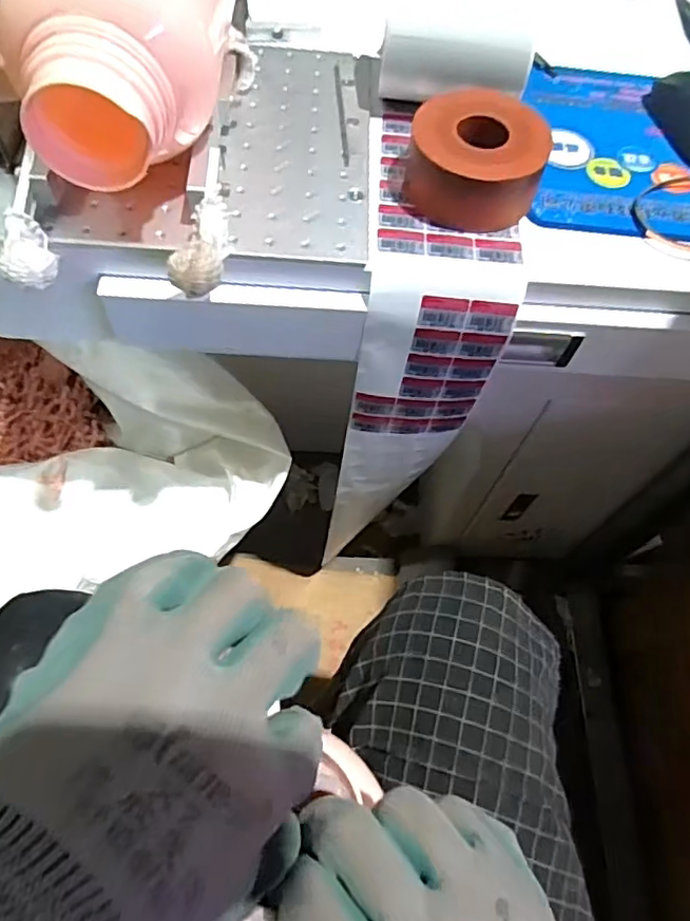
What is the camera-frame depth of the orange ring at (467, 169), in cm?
45.6
